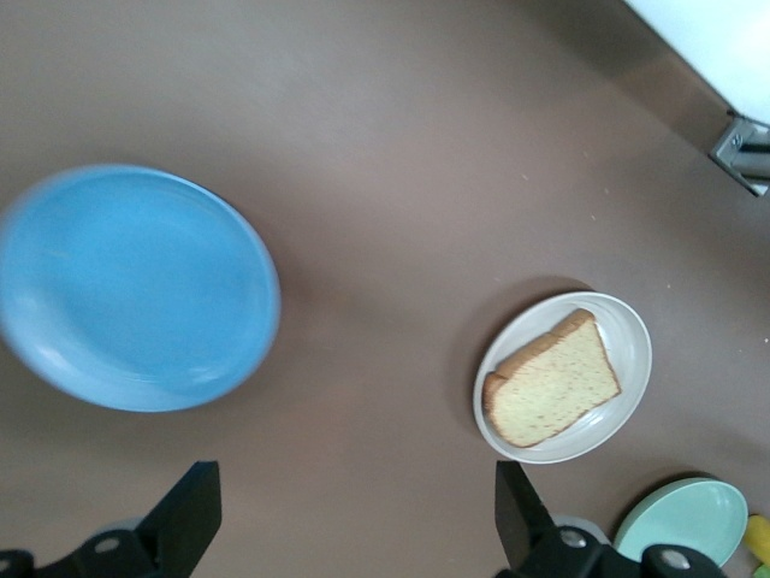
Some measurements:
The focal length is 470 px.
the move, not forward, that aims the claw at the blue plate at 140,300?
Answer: 193 millimetres to the left / 38 millimetres up.
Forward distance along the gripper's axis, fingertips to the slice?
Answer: Around 313 millimetres.
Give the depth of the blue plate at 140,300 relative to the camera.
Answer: Around 379 millimetres.
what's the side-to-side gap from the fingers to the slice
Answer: 187 millimetres to the right.
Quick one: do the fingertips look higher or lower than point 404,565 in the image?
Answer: Higher.
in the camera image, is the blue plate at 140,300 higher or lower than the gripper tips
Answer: Higher.
